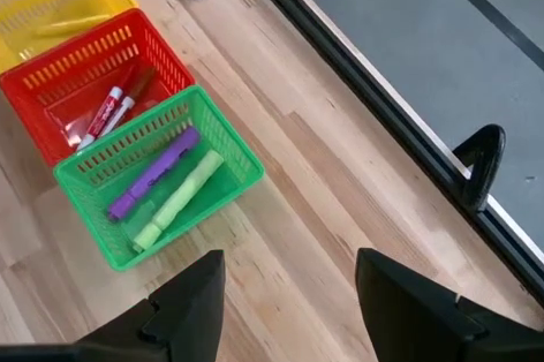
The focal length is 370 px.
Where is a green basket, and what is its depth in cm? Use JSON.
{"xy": [95, 175], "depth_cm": 35.5}
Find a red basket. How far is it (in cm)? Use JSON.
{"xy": [57, 88], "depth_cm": 38.5}
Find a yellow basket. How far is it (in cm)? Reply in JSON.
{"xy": [20, 22], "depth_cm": 41.6}
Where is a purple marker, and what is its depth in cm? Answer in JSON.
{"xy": [187, 140], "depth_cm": 37.7}
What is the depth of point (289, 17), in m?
0.45
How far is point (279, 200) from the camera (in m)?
0.38
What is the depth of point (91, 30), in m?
0.36
